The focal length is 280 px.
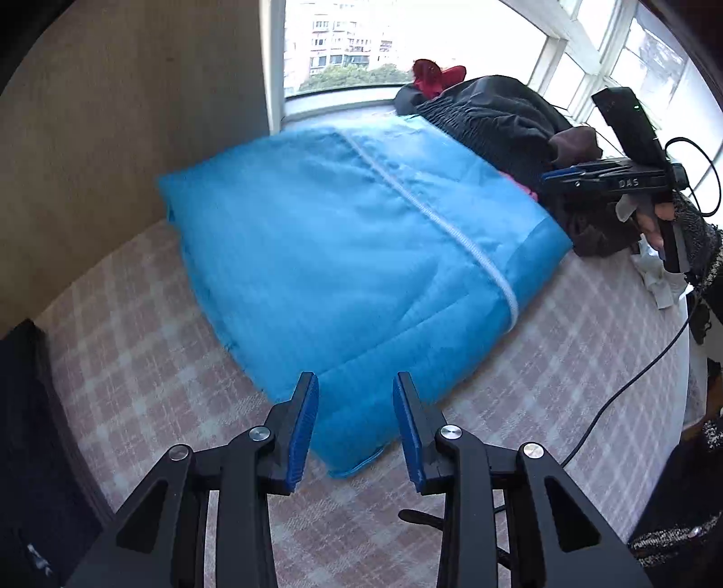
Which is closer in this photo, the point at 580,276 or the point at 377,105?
the point at 580,276

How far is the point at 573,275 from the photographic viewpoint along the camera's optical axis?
0.252 m

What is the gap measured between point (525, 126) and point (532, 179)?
6.9 centimetres

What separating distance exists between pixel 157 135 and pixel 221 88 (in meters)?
0.069

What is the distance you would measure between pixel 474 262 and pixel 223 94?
25.1 cm

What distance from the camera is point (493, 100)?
0.248m

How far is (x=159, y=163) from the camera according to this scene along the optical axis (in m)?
0.180

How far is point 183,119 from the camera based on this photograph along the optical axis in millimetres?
165

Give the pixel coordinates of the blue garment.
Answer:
(353, 253)

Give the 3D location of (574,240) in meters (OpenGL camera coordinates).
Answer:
(0.270, 0.082, -0.265)

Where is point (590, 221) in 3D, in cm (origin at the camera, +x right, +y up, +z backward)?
(29.1, 10.5, -24.8)

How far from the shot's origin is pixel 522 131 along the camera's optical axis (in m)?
0.242

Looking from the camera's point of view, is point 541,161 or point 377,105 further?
point 377,105

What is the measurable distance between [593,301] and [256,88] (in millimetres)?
417

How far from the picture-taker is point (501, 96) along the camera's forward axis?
24.6 cm

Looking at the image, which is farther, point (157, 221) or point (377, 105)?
point (377, 105)

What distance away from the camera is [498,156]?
27.5 cm

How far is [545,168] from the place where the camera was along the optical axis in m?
0.257
